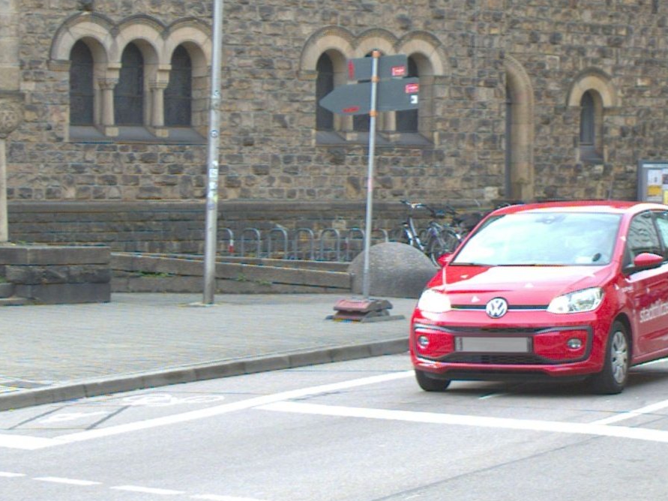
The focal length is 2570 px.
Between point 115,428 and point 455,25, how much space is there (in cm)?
2929

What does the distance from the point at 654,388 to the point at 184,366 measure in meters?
4.12

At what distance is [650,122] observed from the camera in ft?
169

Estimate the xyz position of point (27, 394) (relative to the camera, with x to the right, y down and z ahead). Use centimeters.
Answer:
(-230, 107, 1914)

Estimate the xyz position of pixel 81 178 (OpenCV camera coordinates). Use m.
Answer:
(-4.02, -1.13, 40.78)

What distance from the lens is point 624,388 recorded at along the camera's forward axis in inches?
775

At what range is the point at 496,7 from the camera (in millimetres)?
46925

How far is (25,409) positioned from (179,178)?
23.3 metres

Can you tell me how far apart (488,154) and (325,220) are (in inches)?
167

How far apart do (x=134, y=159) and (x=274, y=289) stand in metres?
8.45

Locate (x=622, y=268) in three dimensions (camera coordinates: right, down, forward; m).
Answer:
(2.20, 0.13, 19.81)

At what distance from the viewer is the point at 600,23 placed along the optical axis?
50.4m

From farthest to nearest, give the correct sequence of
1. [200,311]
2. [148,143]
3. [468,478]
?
[148,143]
[200,311]
[468,478]

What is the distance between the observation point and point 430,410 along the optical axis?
18769 mm

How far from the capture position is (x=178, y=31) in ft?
138

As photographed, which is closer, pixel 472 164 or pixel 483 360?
pixel 483 360

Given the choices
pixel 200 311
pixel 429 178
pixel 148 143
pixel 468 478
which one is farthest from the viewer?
pixel 429 178

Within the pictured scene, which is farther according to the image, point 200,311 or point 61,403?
point 200,311

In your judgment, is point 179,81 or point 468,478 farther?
point 179,81

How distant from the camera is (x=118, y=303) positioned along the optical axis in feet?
98.8

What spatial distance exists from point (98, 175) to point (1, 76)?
9887mm

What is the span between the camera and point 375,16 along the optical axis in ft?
148

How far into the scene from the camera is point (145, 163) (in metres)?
41.6
